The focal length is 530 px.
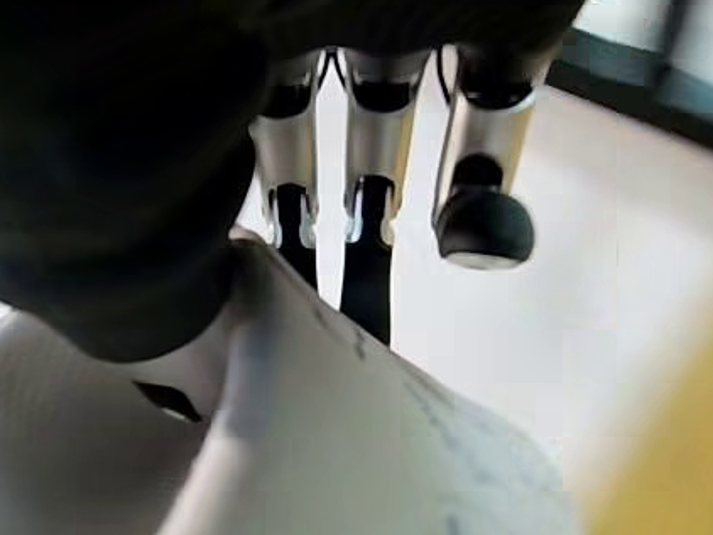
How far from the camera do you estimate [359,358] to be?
0.071 m

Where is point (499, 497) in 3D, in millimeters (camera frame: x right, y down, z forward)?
(19, 30, 71)

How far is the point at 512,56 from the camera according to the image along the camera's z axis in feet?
0.340

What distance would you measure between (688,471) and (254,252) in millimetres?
230

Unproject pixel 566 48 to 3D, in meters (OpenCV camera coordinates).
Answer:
(0.123, -0.130, 0.360)

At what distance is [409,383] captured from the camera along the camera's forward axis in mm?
77

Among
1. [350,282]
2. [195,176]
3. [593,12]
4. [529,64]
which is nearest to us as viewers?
[195,176]

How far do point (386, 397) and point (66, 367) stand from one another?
51 millimetres

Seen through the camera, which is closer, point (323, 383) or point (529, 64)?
point (323, 383)

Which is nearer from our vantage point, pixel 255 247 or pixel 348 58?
pixel 255 247

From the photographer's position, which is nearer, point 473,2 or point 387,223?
point 473,2

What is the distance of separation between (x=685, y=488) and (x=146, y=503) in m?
0.223

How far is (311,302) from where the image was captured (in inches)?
2.70

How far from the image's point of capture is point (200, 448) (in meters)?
0.082

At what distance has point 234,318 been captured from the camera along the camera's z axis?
6.5 centimetres

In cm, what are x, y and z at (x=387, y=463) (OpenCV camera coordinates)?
(0.4, 2.4, 6.4)

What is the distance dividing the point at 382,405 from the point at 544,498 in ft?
0.096

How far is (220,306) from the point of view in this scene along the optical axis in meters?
0.065

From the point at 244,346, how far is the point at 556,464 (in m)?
0.261

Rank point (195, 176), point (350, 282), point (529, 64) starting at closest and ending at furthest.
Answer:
point (195, 176) < point (529, 64) < point (350, 282)

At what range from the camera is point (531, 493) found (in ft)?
0.251

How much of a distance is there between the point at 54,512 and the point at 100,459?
0.011 m

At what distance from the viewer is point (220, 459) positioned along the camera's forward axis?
49 millimetres
